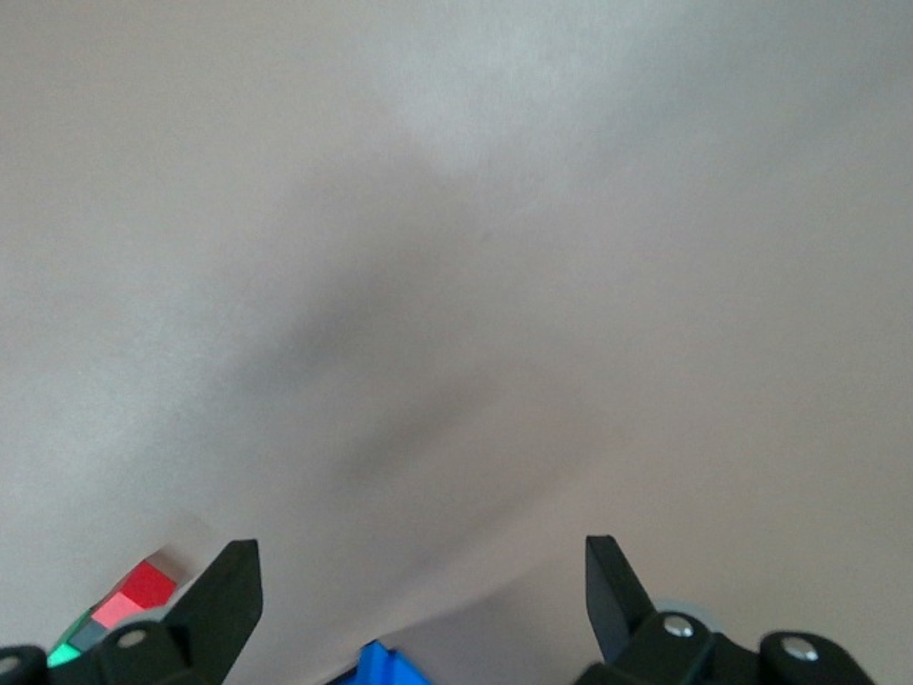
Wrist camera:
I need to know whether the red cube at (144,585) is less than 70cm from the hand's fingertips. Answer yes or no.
Yes
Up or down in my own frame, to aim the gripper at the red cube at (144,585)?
Down
